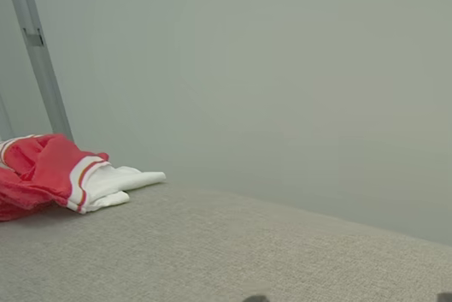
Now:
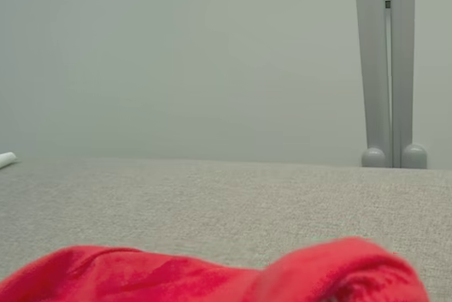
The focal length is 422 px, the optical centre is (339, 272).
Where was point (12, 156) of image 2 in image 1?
[162, 176]
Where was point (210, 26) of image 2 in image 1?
[367, 97]
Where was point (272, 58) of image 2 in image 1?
[420, 137]
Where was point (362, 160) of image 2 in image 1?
out of view
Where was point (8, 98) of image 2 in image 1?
[150, 122]
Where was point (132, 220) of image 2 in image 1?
[295, 270]
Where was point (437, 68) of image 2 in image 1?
out of view
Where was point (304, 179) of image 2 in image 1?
out of view
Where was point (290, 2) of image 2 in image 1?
out of view
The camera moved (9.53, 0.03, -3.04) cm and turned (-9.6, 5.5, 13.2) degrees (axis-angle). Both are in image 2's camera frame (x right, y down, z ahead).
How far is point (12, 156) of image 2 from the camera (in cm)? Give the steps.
Same point in image 1: (162, 176)
Lens distortion: too large to triangulate
Estimated depth ~ 46.5 cm
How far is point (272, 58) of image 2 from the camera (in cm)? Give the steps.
Same point in image 1: (420, 137)
Lens distortion: small
With the camera's turn undone = (420, 137) rotated by (9.6, -5.5, -13.2) degrees = (340, 45)
Shift in x = 340 - 272 = 68 px
Pixels from centre = 340 - 339 = 1 px
Depth = (focal length * move right - pixels from centre * move ahead) / shift = (422 * 9.53 - 1 * (-3.04)) / 68 = (4021.66 - (-3.04)) / 68 = 4024.7 / 68 = 59.2 cm
